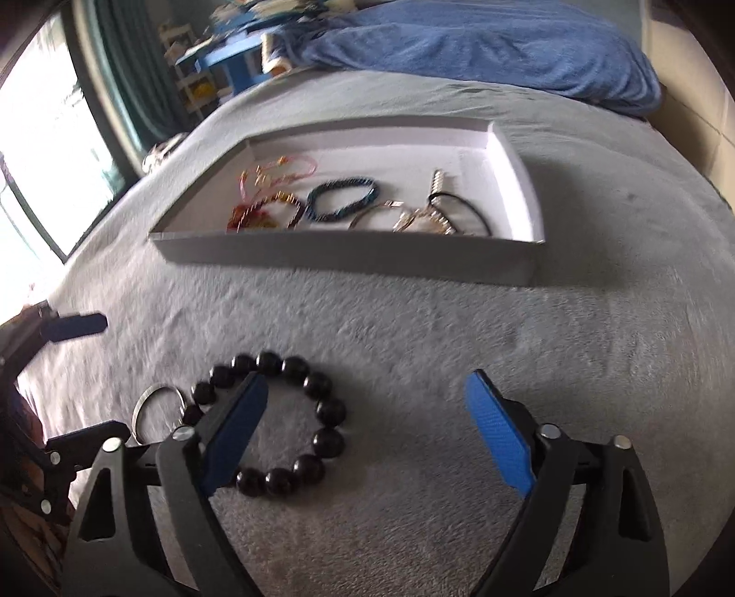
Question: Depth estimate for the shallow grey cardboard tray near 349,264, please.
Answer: 167 millimetres

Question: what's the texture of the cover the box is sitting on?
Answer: it looks soft and fuzzy, with a slightly mottled, plush surface.

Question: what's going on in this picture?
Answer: a gripper with blue pads is over a grey bed cover near a black beaded bracelet and a thin metal ring, with a shallow box of assorted bracelets behind them.

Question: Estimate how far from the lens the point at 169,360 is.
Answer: 154 millimetres

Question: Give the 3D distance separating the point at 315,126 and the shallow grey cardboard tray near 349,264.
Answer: 205 millimetres

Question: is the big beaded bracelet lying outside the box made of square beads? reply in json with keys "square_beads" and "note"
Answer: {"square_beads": false, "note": "the beads on that bracelet are round"}

